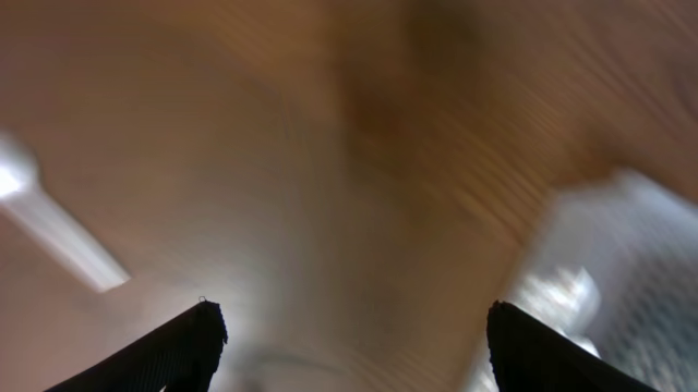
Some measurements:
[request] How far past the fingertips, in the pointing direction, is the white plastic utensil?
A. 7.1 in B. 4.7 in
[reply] A
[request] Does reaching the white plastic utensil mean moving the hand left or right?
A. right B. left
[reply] B
